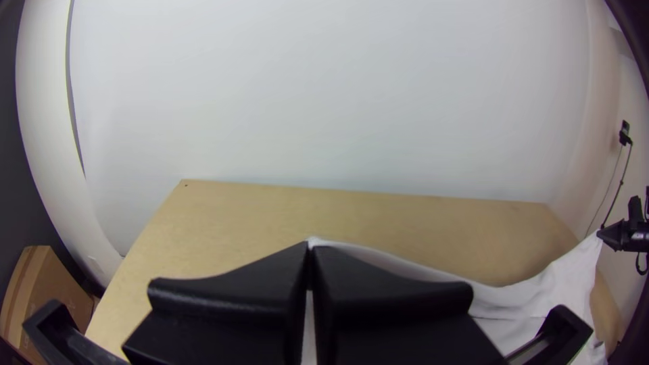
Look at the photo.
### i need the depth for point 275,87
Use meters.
0.410m

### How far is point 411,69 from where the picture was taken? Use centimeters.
39.5cm

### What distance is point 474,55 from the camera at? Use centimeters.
36.7cm

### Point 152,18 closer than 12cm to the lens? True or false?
False

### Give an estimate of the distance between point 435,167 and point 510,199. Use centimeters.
39.6cm

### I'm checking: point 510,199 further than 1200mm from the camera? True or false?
False

